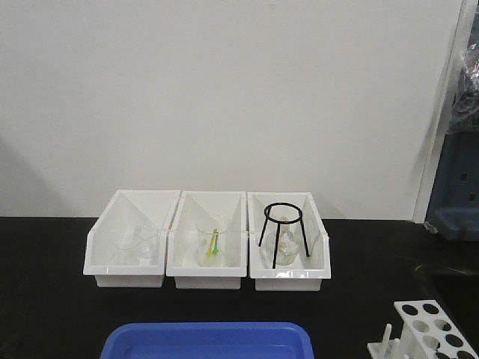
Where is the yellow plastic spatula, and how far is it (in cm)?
(209, 253), 82.4 cm
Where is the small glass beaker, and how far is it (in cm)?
(142, 246), 85.9 cm
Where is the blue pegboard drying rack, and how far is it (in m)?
(453, 211), 0.927 m
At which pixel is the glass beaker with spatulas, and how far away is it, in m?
(212, 244), 0.817 m
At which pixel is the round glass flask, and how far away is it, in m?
(283, 251), 0.820 m
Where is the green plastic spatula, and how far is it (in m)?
(215, 250), 0.822 m
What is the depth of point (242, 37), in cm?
80.5
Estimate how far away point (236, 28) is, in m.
0.798
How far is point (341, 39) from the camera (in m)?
0.808
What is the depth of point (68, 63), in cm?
83.7
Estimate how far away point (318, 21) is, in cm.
79.2
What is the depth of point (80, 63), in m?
0.838
